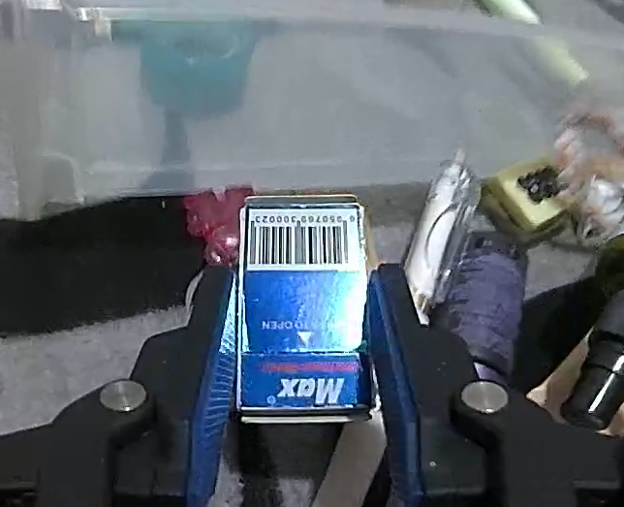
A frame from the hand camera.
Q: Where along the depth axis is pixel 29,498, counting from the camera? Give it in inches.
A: 2.7 in
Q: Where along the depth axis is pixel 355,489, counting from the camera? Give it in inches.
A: 5.3 in
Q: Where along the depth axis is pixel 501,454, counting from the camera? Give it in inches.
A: 2.9 in
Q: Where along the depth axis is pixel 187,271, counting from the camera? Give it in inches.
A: 6.5 in
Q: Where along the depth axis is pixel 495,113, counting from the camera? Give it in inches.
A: 7.1 in
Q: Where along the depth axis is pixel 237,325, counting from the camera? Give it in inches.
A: 4.9 in
